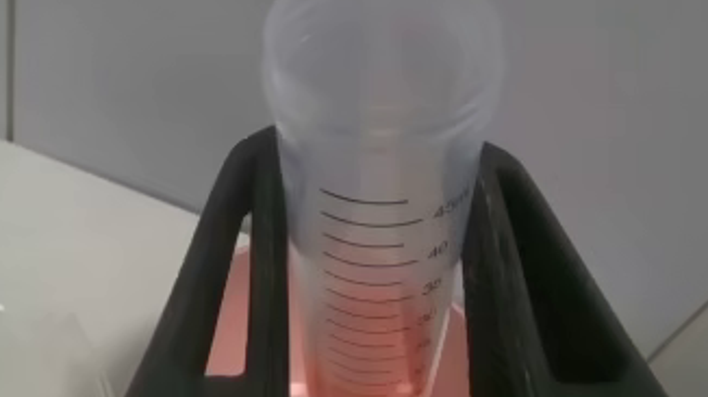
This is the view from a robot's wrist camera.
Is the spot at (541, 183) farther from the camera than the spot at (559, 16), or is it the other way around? Of the pair the spot at (541, 183) and the spot at (559, 16), the one farther out is the spot at (541, 183).
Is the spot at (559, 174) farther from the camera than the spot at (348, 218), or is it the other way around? Of the pair the spot at (559, 174) and the spot at (348, 218), the one farther out is the spot at (559, 174).
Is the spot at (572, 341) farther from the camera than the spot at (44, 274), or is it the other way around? Of the pair the spot at (572, 341) and the spot at (44, 274), the one farther out is the spot at (44, 274).
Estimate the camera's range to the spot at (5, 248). The spot at (5, 248) is at a depth of 0.347 m.
